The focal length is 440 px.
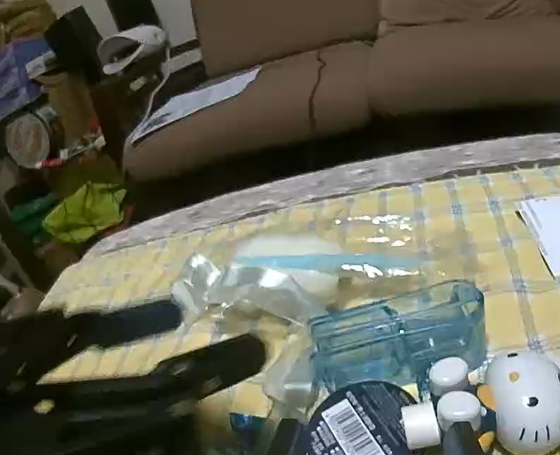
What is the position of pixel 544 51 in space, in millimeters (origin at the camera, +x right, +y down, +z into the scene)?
(494, -385, 708)

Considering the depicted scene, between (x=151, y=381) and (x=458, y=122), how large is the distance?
80.5cm

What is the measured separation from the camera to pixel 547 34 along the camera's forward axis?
763 mm

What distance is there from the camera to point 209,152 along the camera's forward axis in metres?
0.929

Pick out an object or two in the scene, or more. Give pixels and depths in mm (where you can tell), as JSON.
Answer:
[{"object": "white cat-shaped ceramic figurine", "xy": [515, 405], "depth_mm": 132}, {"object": "barcode label", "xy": [368, 439], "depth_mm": 168}, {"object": "clear blue plastic tray", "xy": [405, 328]}]

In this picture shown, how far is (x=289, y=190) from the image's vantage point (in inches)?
17.08

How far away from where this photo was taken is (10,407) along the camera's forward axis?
10.5 centimetres

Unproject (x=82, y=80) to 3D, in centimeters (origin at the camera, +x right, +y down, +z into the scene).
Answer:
(-81.5, -61.9, 156.8)

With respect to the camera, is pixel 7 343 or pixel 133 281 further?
pixel 133 281

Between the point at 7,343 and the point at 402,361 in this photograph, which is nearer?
the point at 7,343

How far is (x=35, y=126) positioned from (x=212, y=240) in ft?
4.491

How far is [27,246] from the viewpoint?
1244 millimetres

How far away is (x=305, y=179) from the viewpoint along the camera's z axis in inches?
17.41

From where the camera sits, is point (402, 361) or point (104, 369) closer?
point (402, 361)

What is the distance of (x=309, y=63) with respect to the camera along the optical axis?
98.3 centimetres

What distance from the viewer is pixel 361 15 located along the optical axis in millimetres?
1188

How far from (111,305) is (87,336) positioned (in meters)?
0.203

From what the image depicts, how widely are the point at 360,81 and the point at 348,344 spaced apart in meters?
0.743
